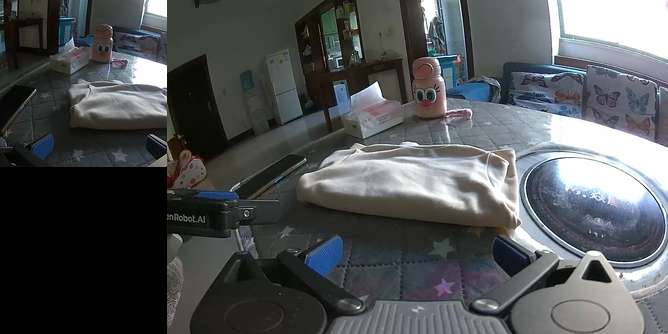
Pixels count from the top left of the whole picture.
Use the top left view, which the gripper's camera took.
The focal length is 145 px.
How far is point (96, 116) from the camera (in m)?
0.26
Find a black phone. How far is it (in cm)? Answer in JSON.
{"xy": [8, 107], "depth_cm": 27.1}
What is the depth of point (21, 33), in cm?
248.9
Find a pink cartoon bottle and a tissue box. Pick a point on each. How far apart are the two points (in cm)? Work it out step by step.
Pink cartoon bottle: pixel (102, 43), depth ≈ 52.3 cm
Tissue box: pixel (70, 59), depth ≈ 41.9 cm
Offset across the image ≈ 13.8 cm
Depth offset = 52.3 - 41.9 = 10.4 cm
Distance = √(offset across the image² + depth offset²) = √(13.8² + 10.4²) = 17.3 cm
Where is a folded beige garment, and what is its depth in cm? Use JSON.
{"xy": [122, 105], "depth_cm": 29.0}
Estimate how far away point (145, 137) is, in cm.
26.2
